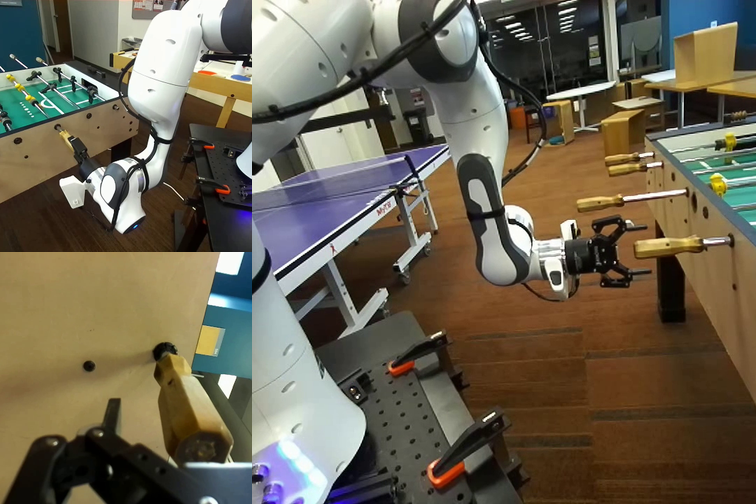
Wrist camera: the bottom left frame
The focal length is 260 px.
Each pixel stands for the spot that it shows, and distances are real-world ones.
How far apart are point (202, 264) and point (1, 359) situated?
0.783ft

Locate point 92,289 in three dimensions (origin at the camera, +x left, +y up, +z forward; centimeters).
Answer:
(3.4, 9.1, 26.5)

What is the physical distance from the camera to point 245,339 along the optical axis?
169.2cm

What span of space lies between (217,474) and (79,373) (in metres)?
0.231

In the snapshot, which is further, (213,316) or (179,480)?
(213,316)

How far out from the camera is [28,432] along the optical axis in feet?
1.090

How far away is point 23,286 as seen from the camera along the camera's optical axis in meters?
0.265

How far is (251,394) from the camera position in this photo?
281.4 cm

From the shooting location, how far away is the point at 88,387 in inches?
12.09

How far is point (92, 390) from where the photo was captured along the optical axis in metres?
0.309

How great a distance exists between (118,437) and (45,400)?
0.222 metres

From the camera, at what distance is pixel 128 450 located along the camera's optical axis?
0.095 metres

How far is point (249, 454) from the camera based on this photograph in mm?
2676

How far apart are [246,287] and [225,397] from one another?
4.690 feet

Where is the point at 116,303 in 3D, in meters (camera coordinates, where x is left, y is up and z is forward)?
(0.009, 0.078, 0.270)

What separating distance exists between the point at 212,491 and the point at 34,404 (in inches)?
10.95

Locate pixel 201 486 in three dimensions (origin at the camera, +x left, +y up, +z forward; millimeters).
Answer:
(-22, -32, 74)

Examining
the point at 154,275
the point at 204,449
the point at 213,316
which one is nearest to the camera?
the point at 204,449

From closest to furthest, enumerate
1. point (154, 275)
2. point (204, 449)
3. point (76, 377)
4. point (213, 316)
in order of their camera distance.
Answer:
1. point (204, 449)
2. point (154, 275)
3. point (76, 377)
4. point (213, 316)

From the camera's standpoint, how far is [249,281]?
8.745 feet

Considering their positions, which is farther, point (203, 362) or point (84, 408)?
point (203, 362)

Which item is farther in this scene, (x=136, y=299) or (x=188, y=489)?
(x=136, y=299)
